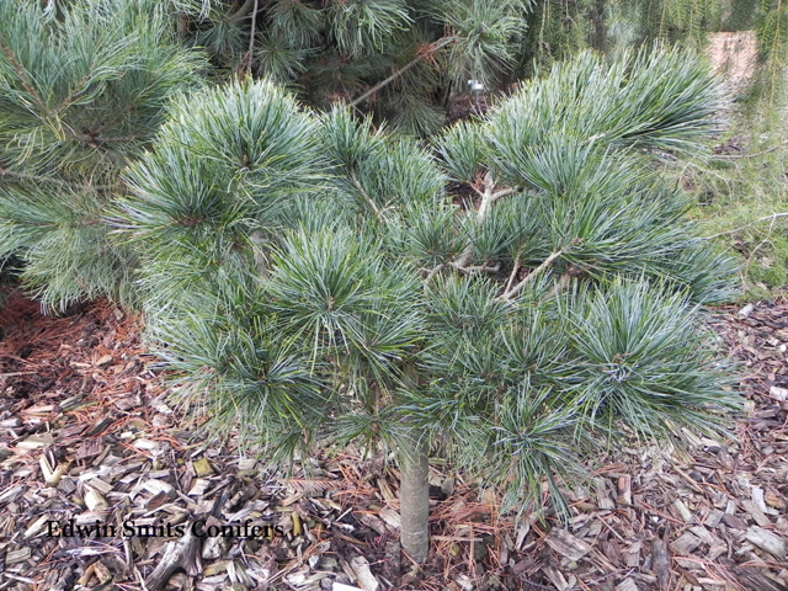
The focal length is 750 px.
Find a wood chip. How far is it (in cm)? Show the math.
Location: (568, 544)
Edges: (547, 536), (589, 552)
Size in the image = √((589 − 547)² + (552 − 536)²) = 45 px
Physical size ≈ 6.0 cm
Depth = focal length × physical size ÷ size in the image = 750 × 6.0 ÷ 45 = 100.0 cm
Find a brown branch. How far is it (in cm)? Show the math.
Location: (405, 68)
Edges: (350, 105), (456, 37)
Size in the image = √((456 − 350)² + (105 − 37)²) = 126 px
Physical size ≈ 23.7 cm
Depth = focal length × physical size ÷ size in the image = 750 × 23.7 ÷ 126 = 141.1 cm
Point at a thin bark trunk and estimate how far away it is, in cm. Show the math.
Location: (414, 496)
Edges: (414, 427), (416, 562)
Size in the image = √((416 − 414)² + (562 − 427)²) = 135 px
Physical size ≈ 16.7 cm
Depth = focal length × physical size ÷ size in the image = 750 × 16.7 ÷ 135 = 92.8 cm
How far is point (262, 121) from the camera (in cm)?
69.0
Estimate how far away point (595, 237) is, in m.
0.711
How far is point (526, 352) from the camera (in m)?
0.678
